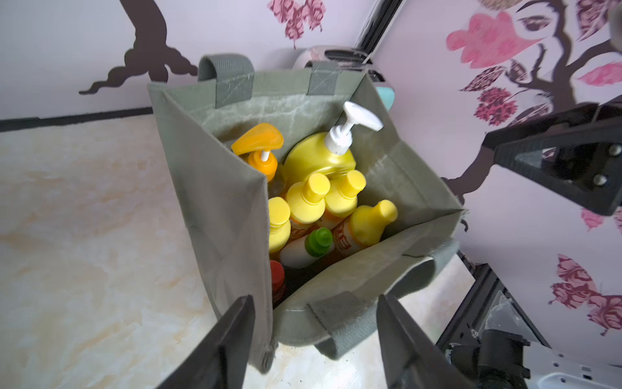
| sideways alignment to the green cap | 6 millimetres right |
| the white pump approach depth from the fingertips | 228 millimetres |
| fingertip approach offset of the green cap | 150 millimetres |
